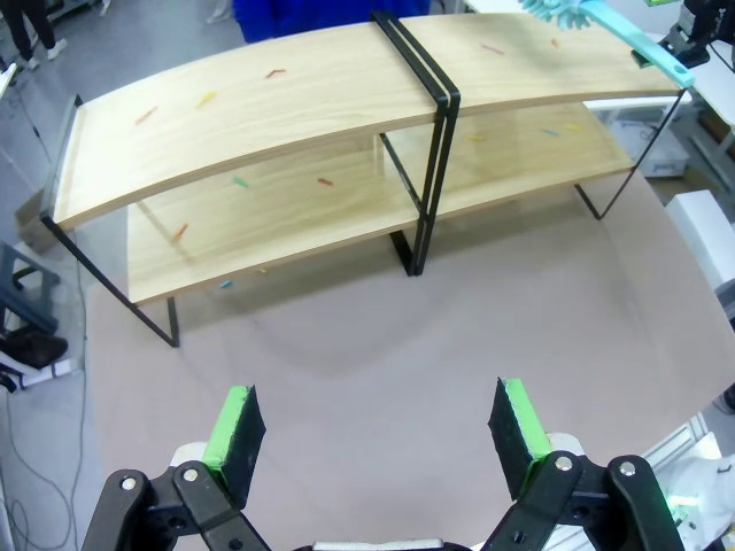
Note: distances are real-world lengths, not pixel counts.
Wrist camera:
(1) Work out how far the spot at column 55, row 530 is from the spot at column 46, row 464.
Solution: roughly 11.0 in
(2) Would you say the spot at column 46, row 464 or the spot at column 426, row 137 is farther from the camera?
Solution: The spot at column 46, row 464 is deeper.
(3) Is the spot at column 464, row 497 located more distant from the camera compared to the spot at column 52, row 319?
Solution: no
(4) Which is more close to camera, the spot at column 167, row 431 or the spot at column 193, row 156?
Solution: The nearer one is the spot at column 193, row 156.
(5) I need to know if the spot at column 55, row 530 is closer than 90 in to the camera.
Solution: yes
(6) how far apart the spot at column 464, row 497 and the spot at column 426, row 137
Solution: Straight line: 21.1 in.
